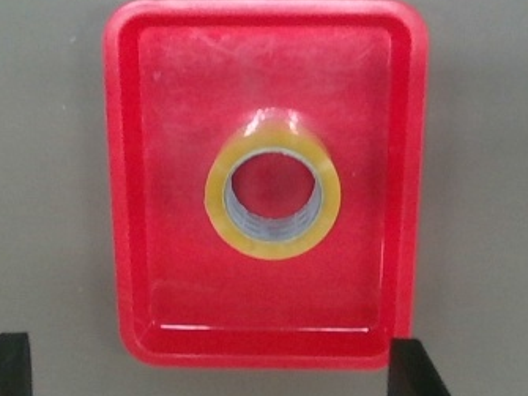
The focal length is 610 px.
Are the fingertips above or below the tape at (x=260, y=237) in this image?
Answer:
Below
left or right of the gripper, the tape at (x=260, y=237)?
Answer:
Right
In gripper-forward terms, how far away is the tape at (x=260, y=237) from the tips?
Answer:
About 13.6in
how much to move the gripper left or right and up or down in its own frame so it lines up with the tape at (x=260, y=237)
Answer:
Right 0.7in; down 2.8in
